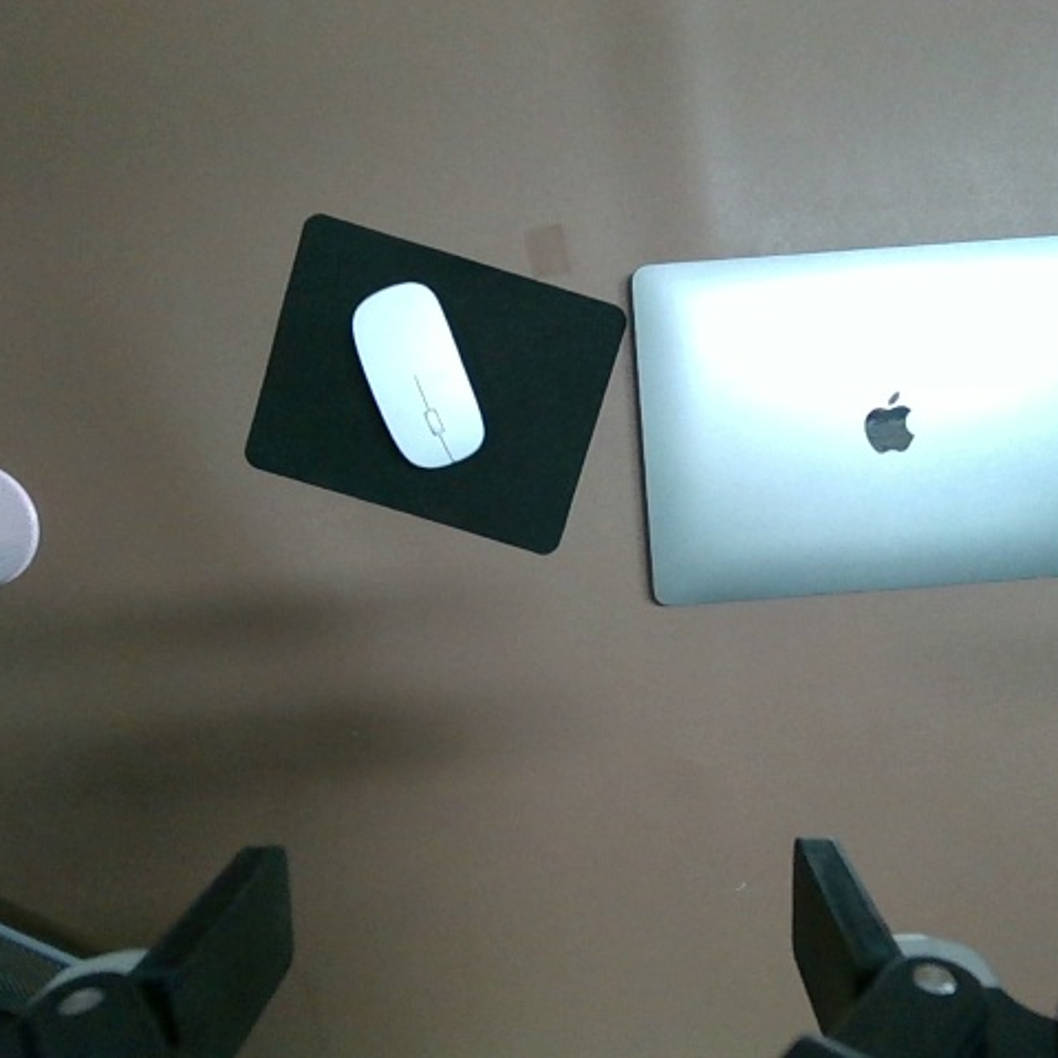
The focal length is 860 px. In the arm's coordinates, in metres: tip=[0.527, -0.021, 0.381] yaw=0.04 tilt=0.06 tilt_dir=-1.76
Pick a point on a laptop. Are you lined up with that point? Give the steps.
Laptop: at (869, 419)
Where the gripper would land: (592, 546)
Gap right in the image ~ 0.174 m
Gap up in the image ~ 0.077 m
Image right, in the arm's axes = (cos(yaw), sin(yaw)) = (cos(0.04), sin(0.04)) = (0.999, 0.040)
Image up, in the arm's axes = (-sin(yaw), cos(yaw)) = (-0.040, 0.999)
Move = gap right * image right + gap up * image up = 0.174 * (0.999, 0.040) + 0.077 * (-0.040, 0.999) = (0.171, 0.084) m
New position = tip + move = (0.527, -0.021) + (0.171, 0.084) = (0.698, 0.063) m
Distance to move = sqrt(0.171**2 + 0.084**2) = 0.191 m
Lined up (within 0.02 m)? 0.191 >= 0.02, so no
